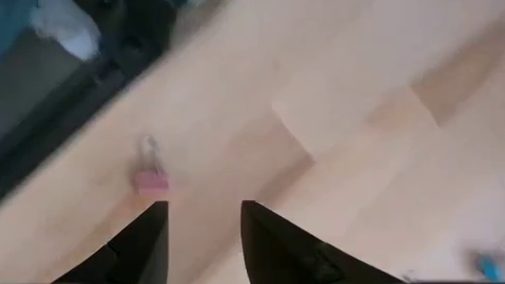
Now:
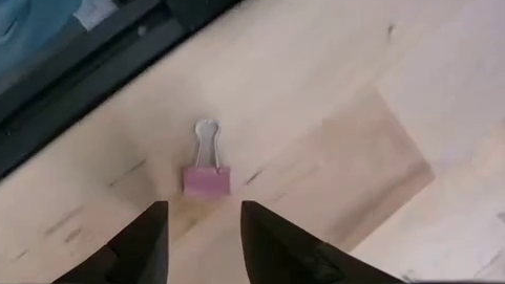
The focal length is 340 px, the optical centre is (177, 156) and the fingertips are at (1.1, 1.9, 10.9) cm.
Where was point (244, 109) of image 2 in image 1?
[175, 129]
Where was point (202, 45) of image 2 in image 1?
[141, 86]
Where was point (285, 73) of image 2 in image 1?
[204, 101]
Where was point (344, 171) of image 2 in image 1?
[251, 166]
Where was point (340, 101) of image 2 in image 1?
[245, 117]
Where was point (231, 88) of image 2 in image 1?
[165, 115]
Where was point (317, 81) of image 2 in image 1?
[228, 104]
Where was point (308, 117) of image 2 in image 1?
[223, 131]
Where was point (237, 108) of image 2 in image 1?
[170, 129]
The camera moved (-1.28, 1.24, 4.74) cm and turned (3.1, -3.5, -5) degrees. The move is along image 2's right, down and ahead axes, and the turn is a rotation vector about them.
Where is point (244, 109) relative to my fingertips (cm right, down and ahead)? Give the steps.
Match in image 1: (175, 129)
Lens distortion: small
Without the rotation = (175, 129) rotated by (-3.1, 3.5, 5) degrees = (197, 148)
Disparity in x = 197 - 244 = -47 px
Pixels from centre = 197 - 177 = 20 px
Depth = (focal length * move right - pixels from centre * move ahead) / disparity = (340 * (-1.28) - 20 * 4.74) / (-47) = (-435.2 - 94.8) / (-47) = -530 / (-47) = 11.3 cm
Right of the camera = (x - centre x) * depth / focal length = (244 - 177) * 11.3 / 340 = 2.2 cm
Down from the camera = (y - centre y) * depth / focal length = (109 - 156) * 11.3 / 340 = -1.6 cm
Offset = (right, down, depth) - fingertips = (2.2, -1.6, 11.3) - (1.1, 1.9, 10.9) = (1.1, -3.5, 0.4) cm
Between the fingers? no
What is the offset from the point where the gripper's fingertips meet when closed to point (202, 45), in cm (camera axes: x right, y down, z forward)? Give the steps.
Match in image 1: (141, 86)
Lens distortion: small
Without the rotation = (141, 86) rotated by (-3.1, 3.5, 5) degrees = (167, 103)
Disparity in y = 103 - 45 = 58 px
Pixels from centre = 103 - 156 = -53 px
Depth = (focal length * move down - pixels from centre * move ahead) / disparity = (340 * 1.24 - (-53) * 4.74) / 58 = (421.6 - (-251.22)) / 58 = 672.82 / 58 = 11.6 cm
Right of the camera = (x - centre x) * depth / focal length = (202 - 177) * 11.6 / 340 = 0.9 cm
Down from the camera = (y - centre y) * depth / focal length = (45 - 156) * 11.6 / 340 = -3.8 cm
Offset = (right, down, depth) - fingertips = (0.9, -3.8, 11.6) - (1.1, 1.9, 10.9) = (-0.2, -5.7, 0.7) cm
Between the fingers? no
